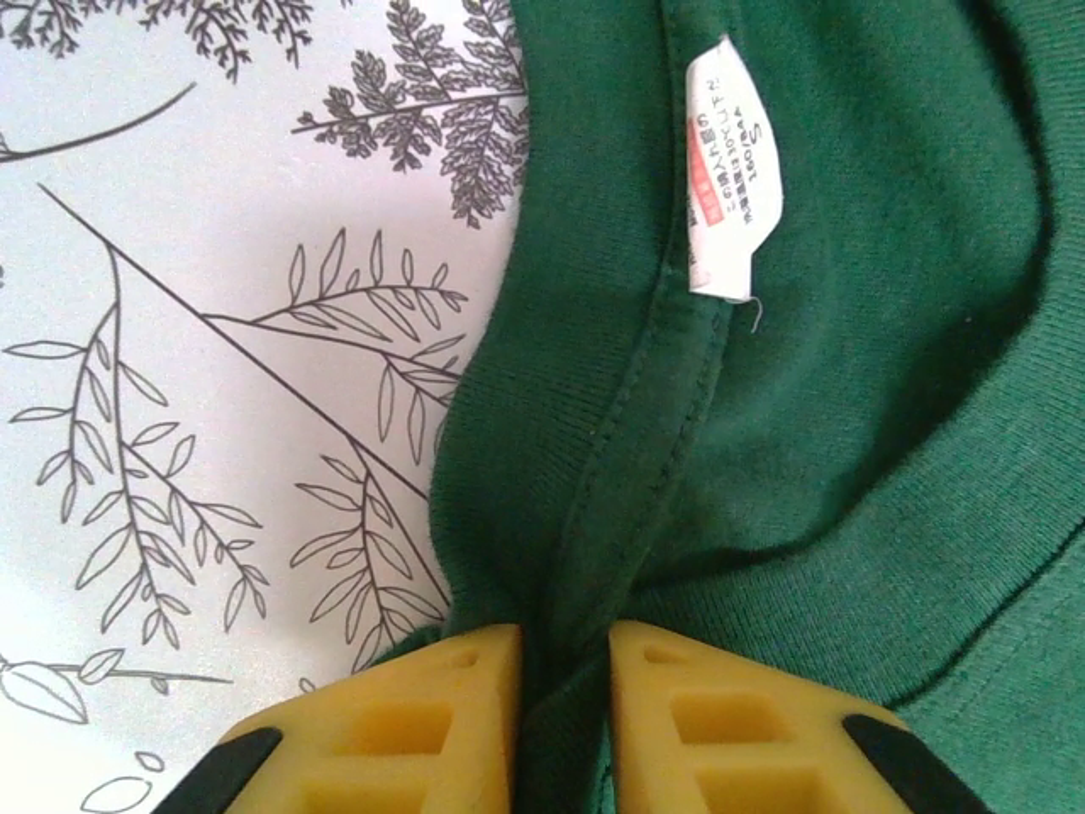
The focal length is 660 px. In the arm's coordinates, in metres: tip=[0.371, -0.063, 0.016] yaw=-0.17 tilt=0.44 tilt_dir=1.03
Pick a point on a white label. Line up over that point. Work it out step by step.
White label: pixel (728, 170)
Where the gripper would land: (560, 649)
Error right in the image ≈ 0.020 m
Error up in the image ≈ 0.065 m
Image right, in the arm's axes = (cos(yaw), sin(yaw)) = (cos(-0.17), sin(-0.17)) = (0.986, -0.169)
Image up, in the arm's axes = (-sin(yaw), cos(yaw)) = (0.169, 0.986)
Move = error right × image right + error up × image up = 0.020 × (0.986, -0.169) + 0.065 × (0.169, 0.986) = (0.031, 0.061) m
Goal = tip + move = (0.371, -0.063) + (0.031, 0.061) = (0.402, -0.002) m
Length of the move = √(0.031² + 0.061²) = 0.068 m
Lined up already (within 0.02 m)? 0.068 ≥ 0.02, so no
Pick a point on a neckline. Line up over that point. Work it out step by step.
Neckline: pixel (585, 509)
Where the gripper would land: (560, 649)
Error right in the image ≈ 0.001 m
Error up in the image ≈ 0.022 m
Image right, in the arm's axes = (cos(yaw), sin(yaw)) = (cos(-0.17), sin(-0.17)) = (0.986, -0.169)
Image up, in the arm's axes = (-sin(yaw), cos(yaw)) = (0.169, 0.986)
Move = error right × image right + error up × image up = 0.001 × (0.986, -0.169) + 0.022 × (0.169, 0.986) = (0.005, 0.022) m
Goal = tip + move = (0.371, -0.063) + (0.005, 0.022) = (0.376, -0.041) m
Length of the move = √(0.005² + 0.022²) = 0.023 m
Lined up already (within 0.02 m)? 0.023 ≥ 0.02, so no
